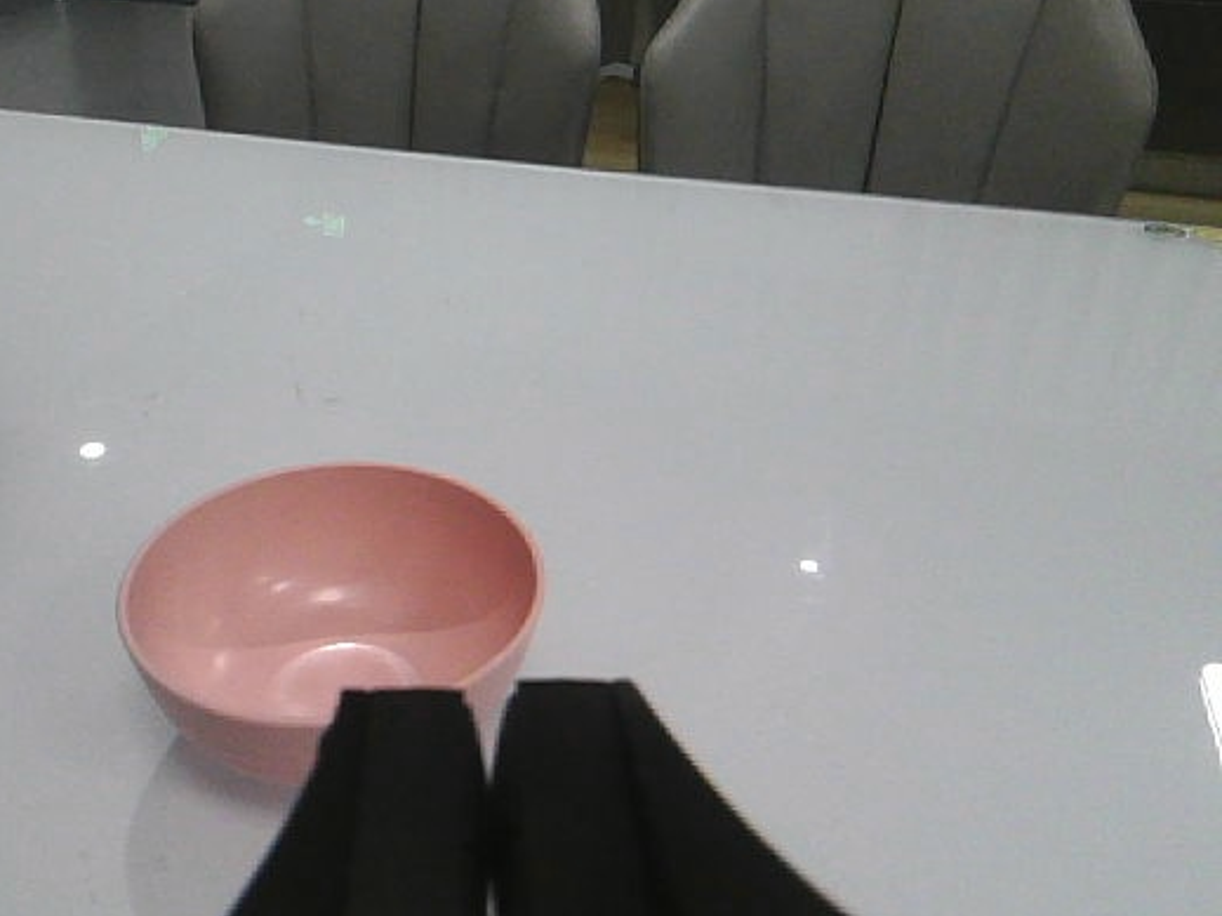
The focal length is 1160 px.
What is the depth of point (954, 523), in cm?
49.8
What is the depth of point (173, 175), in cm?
88.0
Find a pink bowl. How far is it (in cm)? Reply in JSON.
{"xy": [309, 582], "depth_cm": 42.3}
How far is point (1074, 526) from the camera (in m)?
0.497
